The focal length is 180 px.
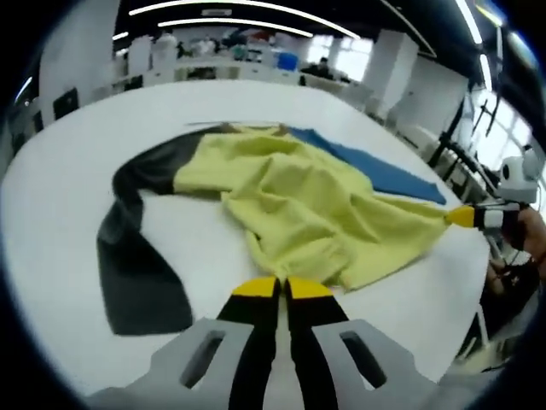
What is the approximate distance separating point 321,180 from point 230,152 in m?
0.14

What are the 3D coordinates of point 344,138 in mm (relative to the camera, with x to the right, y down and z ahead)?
(160, -152, 414)

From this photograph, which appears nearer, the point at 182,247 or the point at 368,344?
the point at 368,344

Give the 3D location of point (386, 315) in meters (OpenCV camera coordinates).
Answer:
(0.107, 0.116, 0.131)

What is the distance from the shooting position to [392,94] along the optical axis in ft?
9.64

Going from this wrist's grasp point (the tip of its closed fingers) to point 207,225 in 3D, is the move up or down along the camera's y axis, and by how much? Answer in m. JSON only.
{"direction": "up", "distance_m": 0.025}

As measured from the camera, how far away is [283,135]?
33.0cm

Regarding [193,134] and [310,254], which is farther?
[193,134]

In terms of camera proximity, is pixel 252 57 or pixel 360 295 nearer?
pixel 360 295

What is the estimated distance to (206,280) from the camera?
0.436 ft

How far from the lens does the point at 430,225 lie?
171mm

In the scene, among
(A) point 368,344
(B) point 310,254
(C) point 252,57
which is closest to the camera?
(A) point 368,344

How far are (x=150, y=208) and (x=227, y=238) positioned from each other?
100 millimetres

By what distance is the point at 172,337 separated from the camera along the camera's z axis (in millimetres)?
90

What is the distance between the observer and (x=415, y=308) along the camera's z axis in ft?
0.45

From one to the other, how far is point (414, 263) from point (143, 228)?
32.7 cm

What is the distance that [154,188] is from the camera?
0.18 meters

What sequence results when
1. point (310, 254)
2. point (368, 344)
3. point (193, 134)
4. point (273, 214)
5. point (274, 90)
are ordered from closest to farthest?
point (368, 344) < point (310, 254) < point (273, 214) < point (193, 134) < point (274, 90)

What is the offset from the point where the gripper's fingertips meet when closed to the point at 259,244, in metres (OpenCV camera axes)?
(-0.015, -0.012, 0.028)

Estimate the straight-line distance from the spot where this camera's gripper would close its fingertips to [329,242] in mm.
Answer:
52

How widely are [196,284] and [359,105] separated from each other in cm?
268.6

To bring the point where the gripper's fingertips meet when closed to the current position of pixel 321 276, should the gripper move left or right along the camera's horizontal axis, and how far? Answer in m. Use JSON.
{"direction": "right", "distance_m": 0.035}

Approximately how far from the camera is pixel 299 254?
13.8 centimetres

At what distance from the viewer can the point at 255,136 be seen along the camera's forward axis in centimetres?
26.4

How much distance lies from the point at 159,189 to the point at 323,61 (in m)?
4.96

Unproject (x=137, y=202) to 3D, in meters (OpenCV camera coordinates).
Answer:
(-0.163, 0.003, 0.161)

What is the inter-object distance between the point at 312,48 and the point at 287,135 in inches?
243.75
